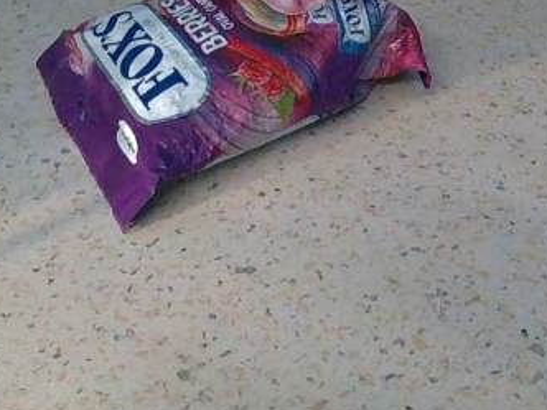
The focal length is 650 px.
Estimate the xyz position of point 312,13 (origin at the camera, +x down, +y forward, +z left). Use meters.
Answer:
(-0.082, 0.278, -0.017)

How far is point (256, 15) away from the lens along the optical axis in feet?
0.925

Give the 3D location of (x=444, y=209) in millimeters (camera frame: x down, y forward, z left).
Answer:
(2, 240, -65)

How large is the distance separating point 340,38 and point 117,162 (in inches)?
4.12

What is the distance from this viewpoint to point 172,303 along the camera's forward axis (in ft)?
0.732

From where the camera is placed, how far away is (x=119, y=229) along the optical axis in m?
0.251

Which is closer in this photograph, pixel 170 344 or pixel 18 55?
pixel 170 344

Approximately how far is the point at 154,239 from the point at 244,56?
0.273ft

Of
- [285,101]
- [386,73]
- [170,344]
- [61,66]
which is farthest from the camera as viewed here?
[61,66]

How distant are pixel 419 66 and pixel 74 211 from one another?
15.6 cm

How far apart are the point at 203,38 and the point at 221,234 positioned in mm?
89

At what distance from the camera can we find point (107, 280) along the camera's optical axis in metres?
0.234

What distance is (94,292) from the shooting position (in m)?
0.230

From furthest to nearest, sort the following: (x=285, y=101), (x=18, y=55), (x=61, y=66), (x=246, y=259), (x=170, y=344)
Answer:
(x=18, y=55) → (x=61, y=66) → (x=285, y=101) → (x=246, y=259) → (x=170, y=344)

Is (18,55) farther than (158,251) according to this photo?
Yes

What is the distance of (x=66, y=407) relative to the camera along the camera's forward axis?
0.656 feet

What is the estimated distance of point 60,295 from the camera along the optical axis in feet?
0.759

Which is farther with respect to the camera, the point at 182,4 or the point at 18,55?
the point at 18,55

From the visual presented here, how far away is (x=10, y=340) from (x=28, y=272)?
29mm

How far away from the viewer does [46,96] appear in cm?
32.0

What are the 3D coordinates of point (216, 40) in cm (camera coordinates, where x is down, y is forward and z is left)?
(-6.9, 27.5, 2.3)

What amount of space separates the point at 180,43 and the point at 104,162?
5.9 centimetres

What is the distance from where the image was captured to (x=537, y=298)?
0.206 m
